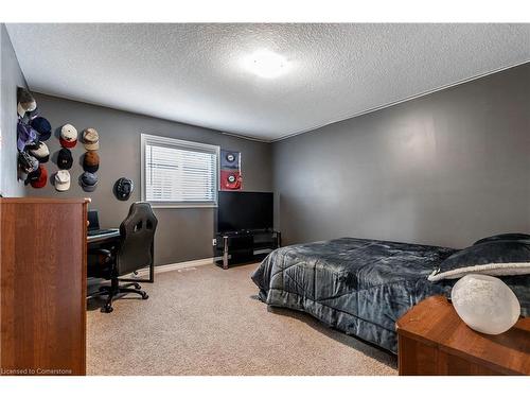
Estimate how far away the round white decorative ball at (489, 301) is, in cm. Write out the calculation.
Edges: (452, 304), (520, 304)
Physical size ≈ 25.5 cm
Size in pixels = 520 - 452 = 68 px
Focal length ≈ 250 px
Distance = focal length * physical size / size in pixels = 250 * 25.5 / 68 = 93.8 cm
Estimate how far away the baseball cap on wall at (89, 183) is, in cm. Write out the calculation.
Edges: (87, 171), (87, 192)
Physical size ≈ 25.4 cm
Size in pixels = 192 - 171 = 21 px
Distance = focal length * physical size / size in pixels = 250 * 25.4 / 21 = 302.4 cm
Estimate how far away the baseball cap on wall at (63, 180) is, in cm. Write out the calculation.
Edges: (62, 169), (62, 191)
Physical size ≈ 25.3 cm
Size in pixels = 191 - 169 = 22 px
Distance = focal length * physical size / size in pixels = 250 * 25.3 / 22 = 287.5 cm
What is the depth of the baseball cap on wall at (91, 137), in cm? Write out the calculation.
Edges: (90, 127), (90, 150)
Physical size ≈ 28.0 cm
Size in pixels = 150 - 127 = 23 px
Distance = focal length * physical size / size in pixels = 250 * 28.0 / 23 = 304.3 cm
